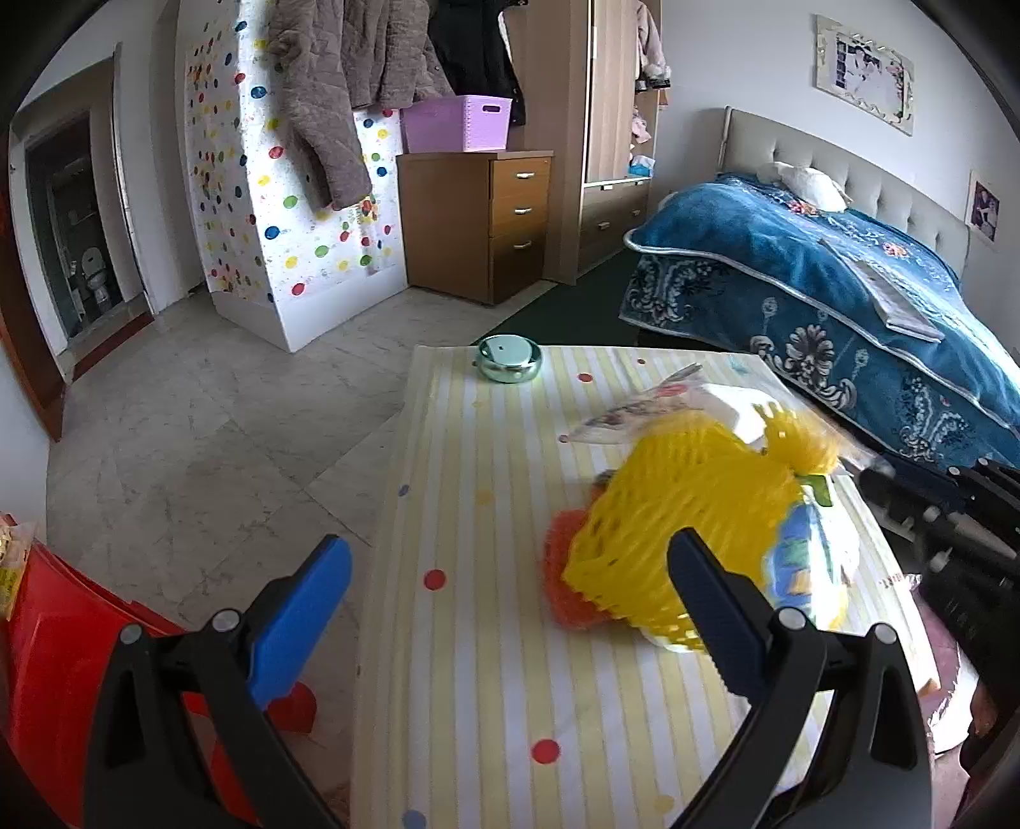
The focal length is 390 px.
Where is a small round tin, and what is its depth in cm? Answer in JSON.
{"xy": [508, 358], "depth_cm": 38.6}
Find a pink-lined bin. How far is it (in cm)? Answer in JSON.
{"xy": [465, 122], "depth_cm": 100.6}
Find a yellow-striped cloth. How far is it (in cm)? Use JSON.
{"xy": [494, 718], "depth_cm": 17.3}
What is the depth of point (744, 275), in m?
0.490
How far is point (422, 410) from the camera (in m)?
0.368
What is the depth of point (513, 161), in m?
1.110
